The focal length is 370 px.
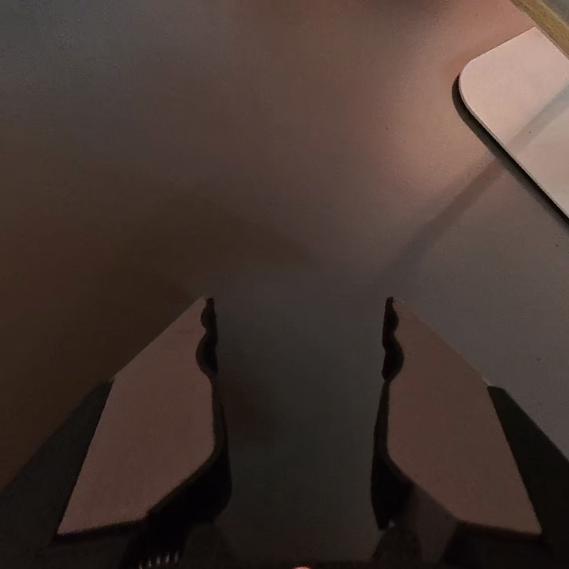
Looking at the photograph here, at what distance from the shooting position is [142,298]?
156 millimetres

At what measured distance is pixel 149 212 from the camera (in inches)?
6.78

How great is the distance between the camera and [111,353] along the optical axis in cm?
14.5

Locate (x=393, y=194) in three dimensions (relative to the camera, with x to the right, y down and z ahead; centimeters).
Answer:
(5.6, -4.4, 19.7)

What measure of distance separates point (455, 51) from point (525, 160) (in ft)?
0.277

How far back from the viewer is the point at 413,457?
0.068m

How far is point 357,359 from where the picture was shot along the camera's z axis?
0.518 feet

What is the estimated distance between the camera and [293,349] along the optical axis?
0.511ft

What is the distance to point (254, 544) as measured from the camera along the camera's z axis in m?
0.123

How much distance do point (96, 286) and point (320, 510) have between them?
125 millimetres

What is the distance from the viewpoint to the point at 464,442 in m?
0.071

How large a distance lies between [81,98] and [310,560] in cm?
22.2

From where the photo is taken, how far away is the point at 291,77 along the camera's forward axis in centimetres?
21.8

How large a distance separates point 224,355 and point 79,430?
77mm

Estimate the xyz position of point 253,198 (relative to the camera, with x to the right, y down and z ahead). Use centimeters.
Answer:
(-1.4, -3.9, 18.3)

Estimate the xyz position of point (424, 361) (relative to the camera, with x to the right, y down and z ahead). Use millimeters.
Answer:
(37, 21, 96)
